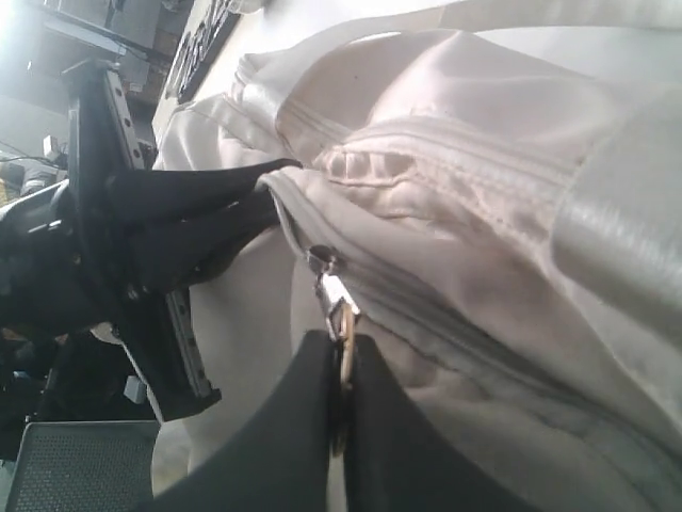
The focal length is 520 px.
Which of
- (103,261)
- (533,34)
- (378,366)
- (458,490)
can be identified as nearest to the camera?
(458,490)

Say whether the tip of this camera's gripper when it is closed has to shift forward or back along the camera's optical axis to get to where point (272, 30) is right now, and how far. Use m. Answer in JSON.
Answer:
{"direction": "forward", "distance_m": 0.743}

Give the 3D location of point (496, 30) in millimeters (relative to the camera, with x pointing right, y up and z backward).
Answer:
(102, 132, -344)

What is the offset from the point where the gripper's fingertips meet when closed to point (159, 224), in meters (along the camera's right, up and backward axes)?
(-0.076, 0.036, -0.104)

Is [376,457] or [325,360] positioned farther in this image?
[325,360]

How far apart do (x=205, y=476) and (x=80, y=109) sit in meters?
0.199

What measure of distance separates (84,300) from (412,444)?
0.191 meters

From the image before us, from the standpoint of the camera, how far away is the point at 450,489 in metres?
0.064

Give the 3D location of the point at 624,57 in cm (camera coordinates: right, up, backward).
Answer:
(13.5, 8.3, -25.0)

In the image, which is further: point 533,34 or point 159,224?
point 533,34

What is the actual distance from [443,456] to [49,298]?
20.5 cm

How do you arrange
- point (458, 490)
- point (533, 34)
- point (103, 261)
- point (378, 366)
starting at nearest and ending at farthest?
1. point (458, 490)
2. point (378, 366)
3. point (103, 261)
4. point (533, 34)

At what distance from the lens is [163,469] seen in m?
0.432

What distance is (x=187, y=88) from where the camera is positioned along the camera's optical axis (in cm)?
147.2

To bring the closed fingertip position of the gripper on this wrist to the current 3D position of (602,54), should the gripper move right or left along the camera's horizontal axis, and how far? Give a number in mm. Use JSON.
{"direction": "right", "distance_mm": 131}

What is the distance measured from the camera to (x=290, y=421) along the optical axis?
0.264 ft

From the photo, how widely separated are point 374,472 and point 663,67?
235mm

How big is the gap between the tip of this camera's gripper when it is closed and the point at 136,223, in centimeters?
13.6

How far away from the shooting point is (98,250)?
0.706ft

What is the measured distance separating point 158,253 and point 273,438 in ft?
0.533

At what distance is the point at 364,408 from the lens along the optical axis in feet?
0.281

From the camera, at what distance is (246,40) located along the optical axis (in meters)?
1.011

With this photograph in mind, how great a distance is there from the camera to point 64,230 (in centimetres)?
21.9

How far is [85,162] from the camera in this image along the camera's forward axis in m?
0.217

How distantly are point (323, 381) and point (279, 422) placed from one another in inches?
0.59

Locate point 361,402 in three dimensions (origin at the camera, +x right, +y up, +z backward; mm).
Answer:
(4, -28, -88)

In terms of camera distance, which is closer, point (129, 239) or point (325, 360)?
point (325, 360)
